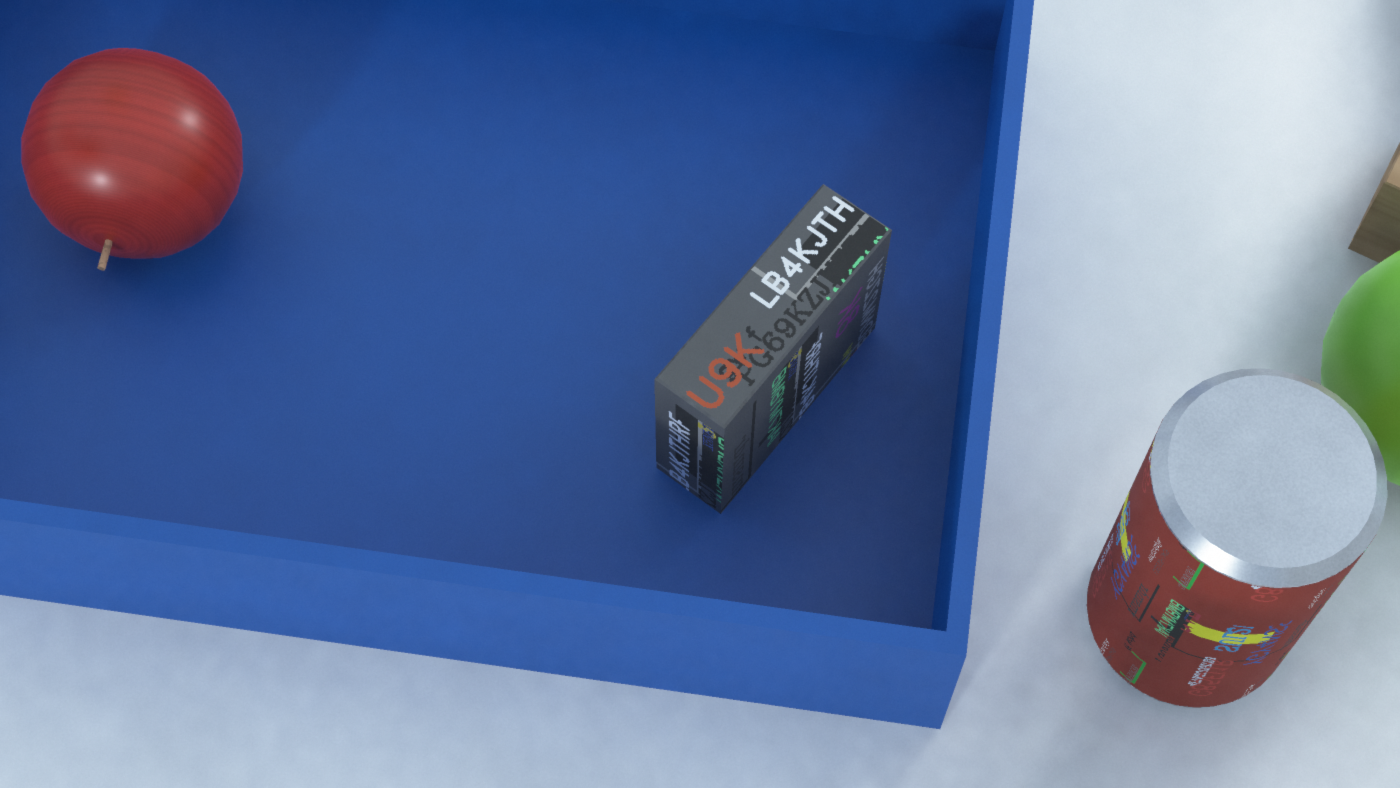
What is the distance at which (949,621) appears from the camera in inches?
26.98

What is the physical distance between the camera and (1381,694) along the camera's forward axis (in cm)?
75.5

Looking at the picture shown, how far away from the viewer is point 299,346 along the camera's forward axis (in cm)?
80.0

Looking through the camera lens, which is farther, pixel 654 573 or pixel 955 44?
pixel 955 44

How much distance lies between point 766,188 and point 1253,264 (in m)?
0.17

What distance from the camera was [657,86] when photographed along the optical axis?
843 mm

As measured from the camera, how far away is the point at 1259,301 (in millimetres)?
813

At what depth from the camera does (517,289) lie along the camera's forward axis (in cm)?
80.9

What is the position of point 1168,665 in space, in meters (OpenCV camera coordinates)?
(0.143, 0.083, 0.720)

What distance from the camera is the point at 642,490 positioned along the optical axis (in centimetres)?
77.9

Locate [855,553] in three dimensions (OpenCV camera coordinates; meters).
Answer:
(0.051, 0.052, 0.770)

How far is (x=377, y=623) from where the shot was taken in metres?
0.73

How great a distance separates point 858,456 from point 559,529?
0.336ft

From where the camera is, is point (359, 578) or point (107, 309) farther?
point (107, 309)

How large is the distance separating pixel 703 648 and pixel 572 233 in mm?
177

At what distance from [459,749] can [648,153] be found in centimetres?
22.3

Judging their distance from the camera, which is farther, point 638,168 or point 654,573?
point 638,168
